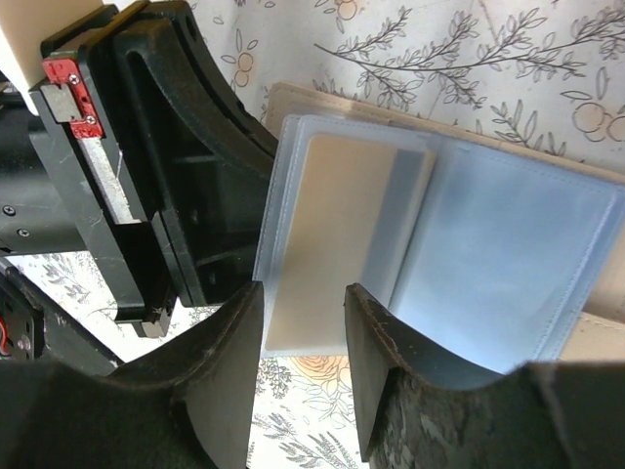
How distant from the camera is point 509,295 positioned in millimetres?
158

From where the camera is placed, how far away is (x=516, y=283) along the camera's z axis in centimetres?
15.6

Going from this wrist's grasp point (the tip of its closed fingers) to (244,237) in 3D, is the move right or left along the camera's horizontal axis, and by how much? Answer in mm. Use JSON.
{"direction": "left", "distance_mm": 22}

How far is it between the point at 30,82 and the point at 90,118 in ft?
0.049

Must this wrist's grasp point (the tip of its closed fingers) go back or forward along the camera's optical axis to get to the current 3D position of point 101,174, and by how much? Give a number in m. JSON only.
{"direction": "back", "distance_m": 0.034}

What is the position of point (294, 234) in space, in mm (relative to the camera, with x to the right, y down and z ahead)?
(-6, 0, 145)

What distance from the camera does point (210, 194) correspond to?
147 millimetres

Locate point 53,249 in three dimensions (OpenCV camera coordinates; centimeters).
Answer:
(-9.2, 0.5, 14.6)

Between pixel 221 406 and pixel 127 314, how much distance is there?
8.1cm

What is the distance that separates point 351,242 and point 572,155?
3.19 inches

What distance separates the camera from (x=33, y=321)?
36.7cm

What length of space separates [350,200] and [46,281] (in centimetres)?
32.8

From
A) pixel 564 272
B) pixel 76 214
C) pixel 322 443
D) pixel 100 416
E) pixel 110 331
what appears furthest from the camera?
pixel 110 331

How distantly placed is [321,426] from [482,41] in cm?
19.4

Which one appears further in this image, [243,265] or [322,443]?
[322,443]

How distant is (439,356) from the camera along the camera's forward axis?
82mm

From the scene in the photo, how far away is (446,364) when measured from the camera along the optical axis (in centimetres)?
7.6

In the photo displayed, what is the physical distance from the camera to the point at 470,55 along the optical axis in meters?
0.155

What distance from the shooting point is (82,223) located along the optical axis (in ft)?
0.404

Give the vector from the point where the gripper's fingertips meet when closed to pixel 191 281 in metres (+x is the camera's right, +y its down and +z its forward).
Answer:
(-0.041, -0.003, 0.003)

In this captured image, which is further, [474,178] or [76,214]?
[474,178]

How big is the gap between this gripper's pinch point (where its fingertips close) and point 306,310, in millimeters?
13

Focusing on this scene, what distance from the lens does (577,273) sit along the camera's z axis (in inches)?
5.51

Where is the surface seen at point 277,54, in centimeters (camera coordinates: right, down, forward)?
(-1.6, -8.4, 19.8)

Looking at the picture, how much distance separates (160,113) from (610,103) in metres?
0.141

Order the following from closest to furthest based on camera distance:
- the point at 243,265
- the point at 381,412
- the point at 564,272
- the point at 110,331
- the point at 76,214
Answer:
the point at 381,412, the point at 76,214, the point at 564,272, the point at 243,265, the point at 110,331
